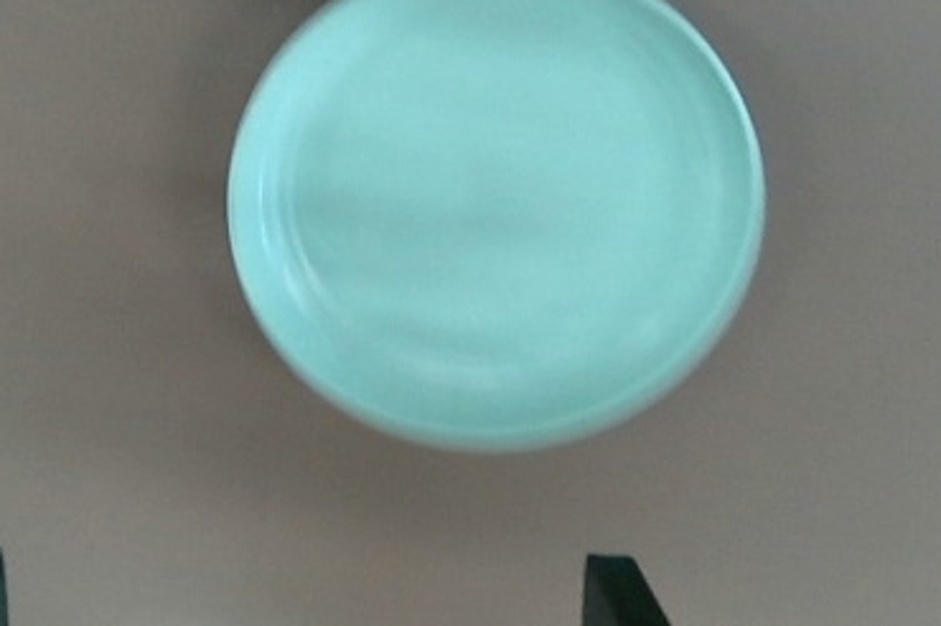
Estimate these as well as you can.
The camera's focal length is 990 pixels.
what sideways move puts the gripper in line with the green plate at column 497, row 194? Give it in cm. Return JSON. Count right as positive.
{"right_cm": 6.3}
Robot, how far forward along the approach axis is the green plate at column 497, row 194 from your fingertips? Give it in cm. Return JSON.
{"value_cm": 22.8}
